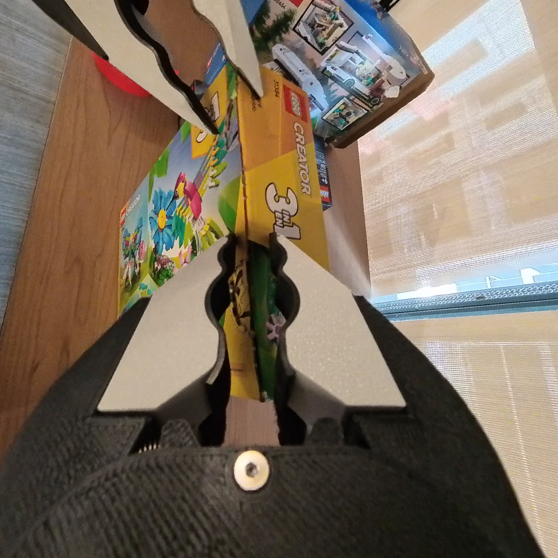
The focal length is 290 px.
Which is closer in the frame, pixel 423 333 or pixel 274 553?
pixel 274 553

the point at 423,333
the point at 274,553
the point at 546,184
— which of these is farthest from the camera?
the point at 423,333

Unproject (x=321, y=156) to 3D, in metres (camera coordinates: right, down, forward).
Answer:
(0.075, -0.225, 0.537)

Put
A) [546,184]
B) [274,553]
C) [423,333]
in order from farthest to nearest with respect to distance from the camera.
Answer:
[423,333] → [546,184] → [274,553]

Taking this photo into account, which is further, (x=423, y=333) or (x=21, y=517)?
(x=423, y=333)

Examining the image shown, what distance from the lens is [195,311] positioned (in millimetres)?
88

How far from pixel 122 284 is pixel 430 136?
25.02 inches

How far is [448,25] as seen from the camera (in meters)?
0.61

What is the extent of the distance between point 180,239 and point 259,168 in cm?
8.4

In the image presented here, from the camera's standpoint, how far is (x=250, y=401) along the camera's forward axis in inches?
16.78

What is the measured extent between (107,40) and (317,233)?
0.15 m

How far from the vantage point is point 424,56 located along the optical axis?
64.0cm

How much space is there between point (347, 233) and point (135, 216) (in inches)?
18.28

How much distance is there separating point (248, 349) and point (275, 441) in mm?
364

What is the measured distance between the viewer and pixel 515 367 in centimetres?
47.3

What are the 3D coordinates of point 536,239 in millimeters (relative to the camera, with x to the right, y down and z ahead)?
(381, -61, 469)

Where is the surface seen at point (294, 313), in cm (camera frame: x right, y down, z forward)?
(0.4, 1.0, 9.2)

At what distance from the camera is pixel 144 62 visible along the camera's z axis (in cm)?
14.4

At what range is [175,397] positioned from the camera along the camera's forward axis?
0.07 m

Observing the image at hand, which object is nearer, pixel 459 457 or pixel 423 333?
pixel 459 457

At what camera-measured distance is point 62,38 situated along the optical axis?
1399 millimetres

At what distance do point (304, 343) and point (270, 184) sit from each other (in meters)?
0.11

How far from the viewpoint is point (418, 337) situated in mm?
586
